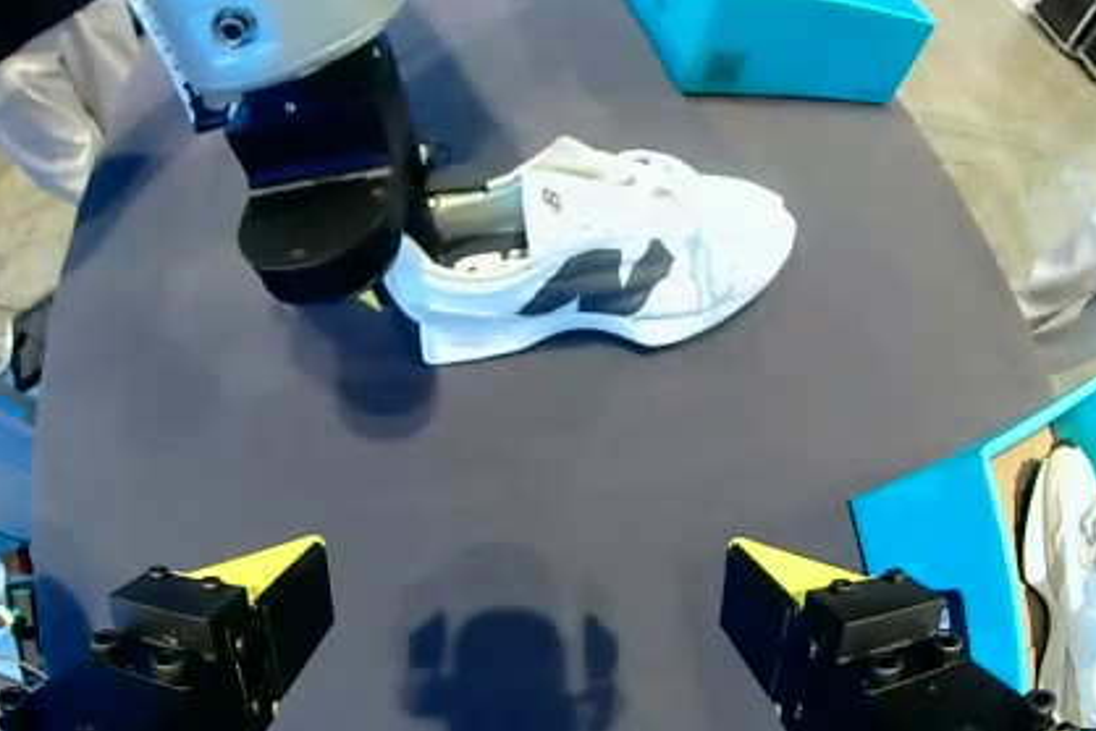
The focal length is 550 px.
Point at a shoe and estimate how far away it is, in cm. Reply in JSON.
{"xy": [612, 242], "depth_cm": 30.6}
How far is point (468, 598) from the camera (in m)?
0.316
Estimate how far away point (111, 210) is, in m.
0.422
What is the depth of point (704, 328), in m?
0.372
